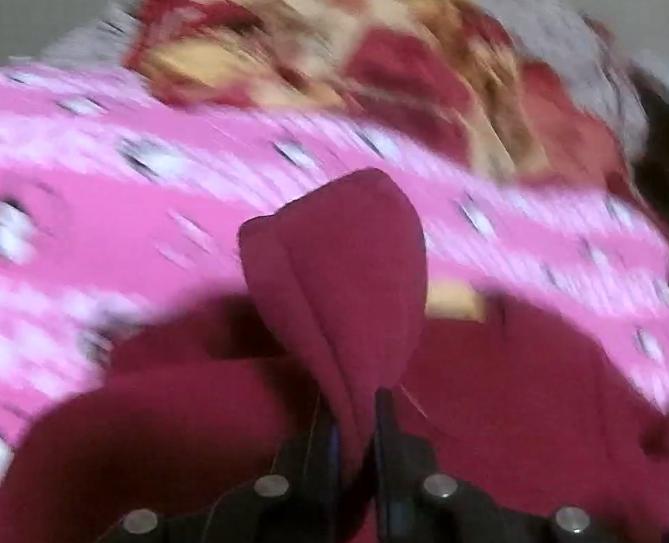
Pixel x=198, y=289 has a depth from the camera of 24.4 centimeters.
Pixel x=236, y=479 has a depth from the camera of 12.6 centimeters.
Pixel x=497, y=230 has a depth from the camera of 41.9 centimeters.
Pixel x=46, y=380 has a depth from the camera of 20.1 centimeters.
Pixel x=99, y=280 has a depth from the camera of 22.6 centimeters.
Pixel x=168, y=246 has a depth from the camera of 24.1 centimeters.
